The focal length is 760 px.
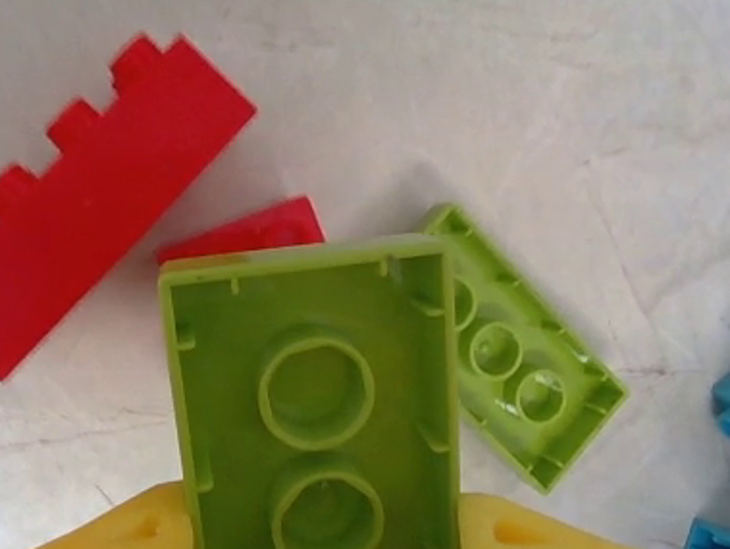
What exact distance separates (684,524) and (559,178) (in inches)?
3.88

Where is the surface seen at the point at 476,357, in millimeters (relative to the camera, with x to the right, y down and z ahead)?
(25, 19, 172)

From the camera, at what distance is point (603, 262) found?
192 millimetres

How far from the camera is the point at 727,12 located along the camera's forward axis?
0.198m

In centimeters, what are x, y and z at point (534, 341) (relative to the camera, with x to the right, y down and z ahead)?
(3.9, 1.5, 17.8)

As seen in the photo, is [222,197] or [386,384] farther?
[222,197]

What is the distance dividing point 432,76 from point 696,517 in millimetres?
135

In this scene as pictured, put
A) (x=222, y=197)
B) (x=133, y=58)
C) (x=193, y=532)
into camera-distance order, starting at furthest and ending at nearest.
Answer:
1. (x=222, y=197)
2. (x=133, y=58)
3. (x=193, y=532)

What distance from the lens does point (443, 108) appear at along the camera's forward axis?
0.577 ft

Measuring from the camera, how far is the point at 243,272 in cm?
8.1

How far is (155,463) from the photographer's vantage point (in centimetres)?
16.1

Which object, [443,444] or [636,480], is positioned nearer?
[443,444]

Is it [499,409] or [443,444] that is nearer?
[443,444]

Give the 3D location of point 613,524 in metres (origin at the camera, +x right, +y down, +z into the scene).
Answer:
(0.063, 0.064, 0.198)

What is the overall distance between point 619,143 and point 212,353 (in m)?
0.139

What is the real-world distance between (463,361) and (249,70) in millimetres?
79

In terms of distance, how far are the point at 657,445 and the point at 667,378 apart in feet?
0.058

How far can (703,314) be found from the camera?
202mm

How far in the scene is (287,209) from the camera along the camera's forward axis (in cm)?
14.7

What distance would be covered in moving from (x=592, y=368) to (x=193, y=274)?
0.125 m

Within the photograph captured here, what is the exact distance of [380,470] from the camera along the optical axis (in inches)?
3.68

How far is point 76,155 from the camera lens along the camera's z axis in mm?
123

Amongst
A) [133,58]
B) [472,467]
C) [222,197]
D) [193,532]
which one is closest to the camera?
[193,532]
